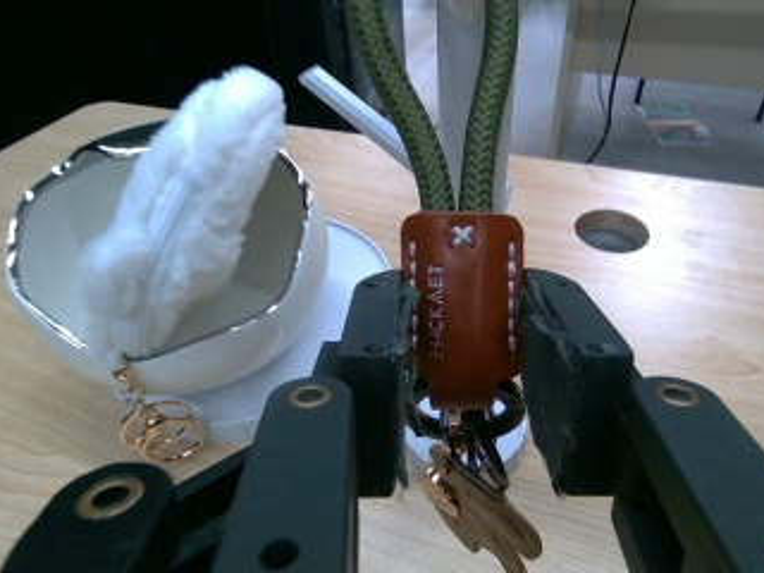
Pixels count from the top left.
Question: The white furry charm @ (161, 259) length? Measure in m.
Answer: Approximately 0.122 m.

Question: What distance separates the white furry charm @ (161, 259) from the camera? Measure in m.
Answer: Approximately 0.172 m.

